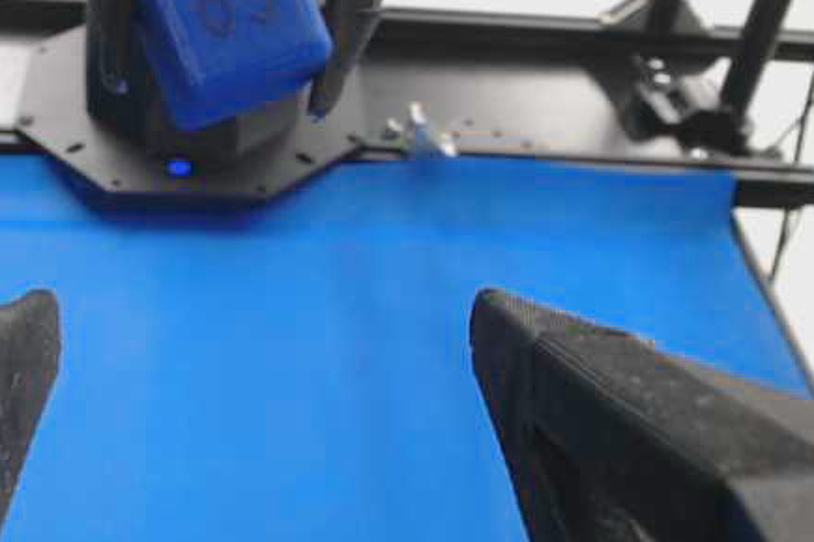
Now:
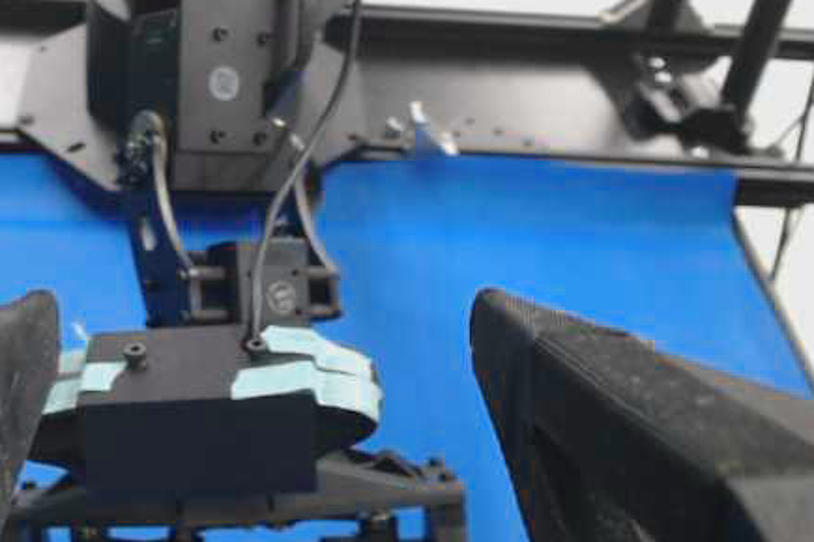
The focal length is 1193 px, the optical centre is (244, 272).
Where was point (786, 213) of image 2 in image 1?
[785, 215]
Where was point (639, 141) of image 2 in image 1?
[637, 142]
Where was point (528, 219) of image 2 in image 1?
[527, 220]
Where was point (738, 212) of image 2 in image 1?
[736, 213]
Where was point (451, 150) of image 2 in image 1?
[451, 151]
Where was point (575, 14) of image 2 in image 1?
[575, 15]
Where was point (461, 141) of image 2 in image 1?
[460, 142]
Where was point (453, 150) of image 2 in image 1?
[453, 151]
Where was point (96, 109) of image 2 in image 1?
[95, 110]
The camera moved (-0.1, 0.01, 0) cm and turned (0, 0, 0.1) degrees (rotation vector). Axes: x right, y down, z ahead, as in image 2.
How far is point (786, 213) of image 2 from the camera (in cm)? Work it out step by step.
Same point in image 1: (785, 215)
Lens distortion: small
Corrected for the turn = (785, 215) rotated by (0, 0, -0.1) degrees = (785, 214)
Shift in x = 785 - 786 = -1 px, too small to triangulate
Estimated depth ≈ 67.0 cm
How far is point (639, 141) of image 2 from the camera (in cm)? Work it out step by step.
Same point in image 1: (637, 142)
Lens distortion: small
Corrected for the turn = (637, 142) rotated by (0, 0, -0.1) degrees = (637, 141)
Shift in x = 637 - 639 = -2 px, too small to triangulate
Estimated depth ≈ 71.1 cm
